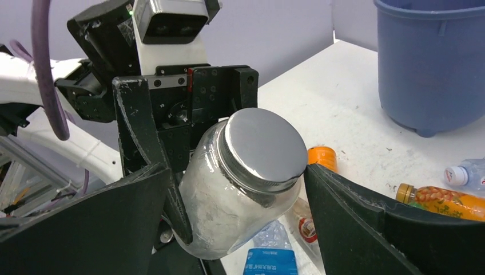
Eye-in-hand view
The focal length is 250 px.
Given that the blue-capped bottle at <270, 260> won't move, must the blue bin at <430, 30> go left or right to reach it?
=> left
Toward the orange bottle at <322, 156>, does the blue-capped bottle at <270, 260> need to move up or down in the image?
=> up
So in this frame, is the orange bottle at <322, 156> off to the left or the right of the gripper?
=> right
